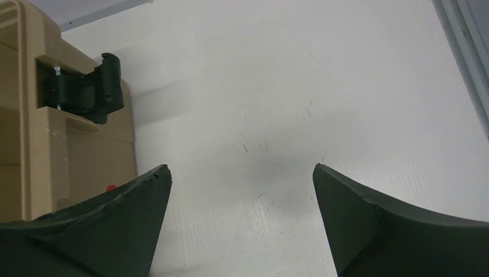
To center on the black latch, the arm must translate left.
The black latch sits 25.7 cm from the camera.
